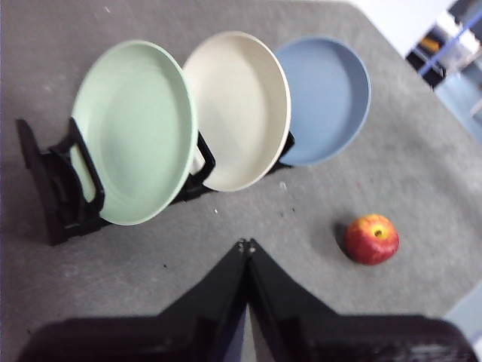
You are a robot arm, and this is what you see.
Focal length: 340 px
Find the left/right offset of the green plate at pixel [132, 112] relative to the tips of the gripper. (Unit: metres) Should be 0.135 m left.
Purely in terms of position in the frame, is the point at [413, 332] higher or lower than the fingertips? The point at [413, 332] is lower in the frame.
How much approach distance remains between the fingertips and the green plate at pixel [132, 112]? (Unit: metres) Estimated 0.296 m.
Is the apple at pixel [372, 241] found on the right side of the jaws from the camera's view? yes
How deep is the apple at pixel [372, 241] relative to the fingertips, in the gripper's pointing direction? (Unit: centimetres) That'd be 31.0 cm.
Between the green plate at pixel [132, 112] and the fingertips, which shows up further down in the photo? In the photo, the fingertips appear further down.
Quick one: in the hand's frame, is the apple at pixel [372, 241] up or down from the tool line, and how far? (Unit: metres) The gripper should go 0.178 m down.
